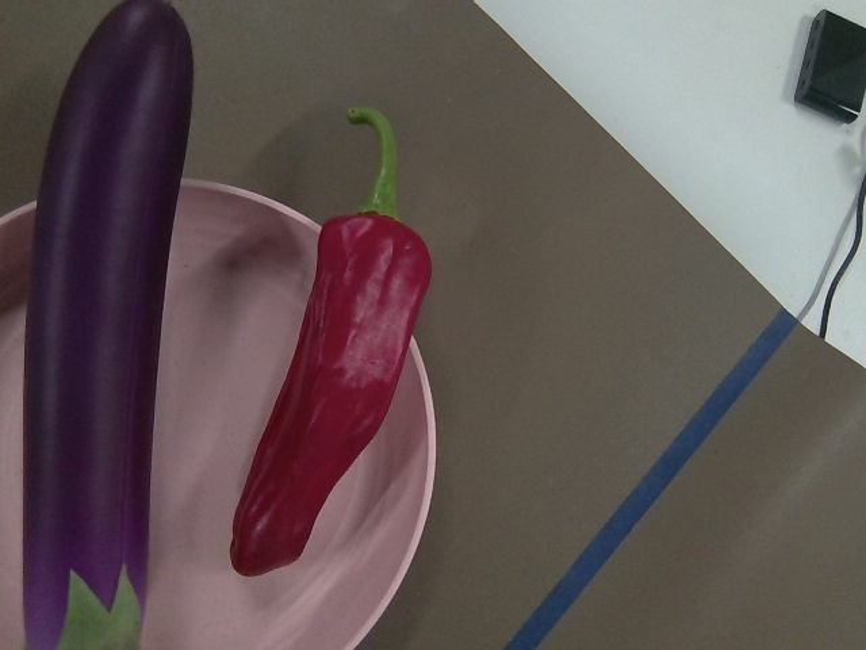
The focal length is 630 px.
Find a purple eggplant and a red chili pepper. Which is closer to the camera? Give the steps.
Purple eggplant: pixel (112, 169), depth ≈ 19.5 cm
Red chili pepper: pixel (374, 264), depth ≈ 21.5 cm
Comparison: 19.5 < 21.5
Answer: purple eggplant
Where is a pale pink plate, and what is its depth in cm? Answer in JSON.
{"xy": [241, 267], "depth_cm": 25.8}
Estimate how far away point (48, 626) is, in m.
0.188
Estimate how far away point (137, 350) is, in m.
0.205
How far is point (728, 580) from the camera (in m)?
0.277
